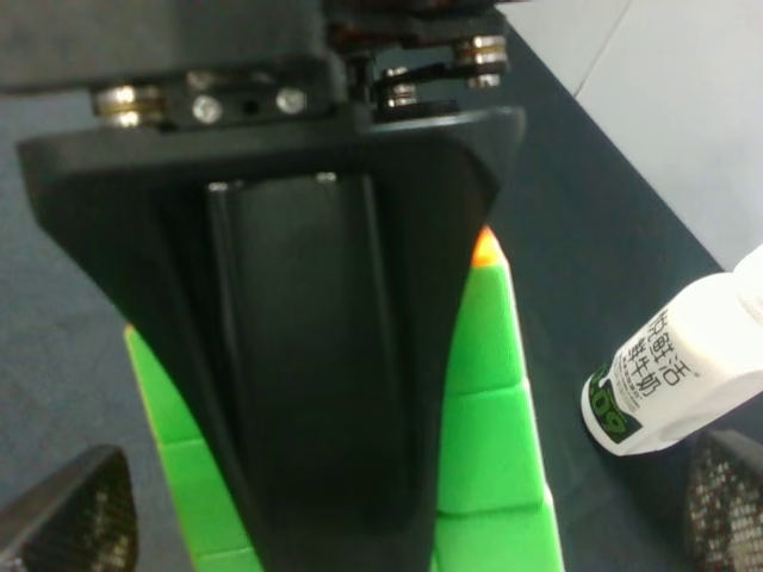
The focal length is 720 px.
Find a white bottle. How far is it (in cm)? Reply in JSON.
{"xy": [689, 366], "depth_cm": 32.3}
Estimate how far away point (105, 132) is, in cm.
7.5
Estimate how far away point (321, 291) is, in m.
0.086
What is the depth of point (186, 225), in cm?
8.1
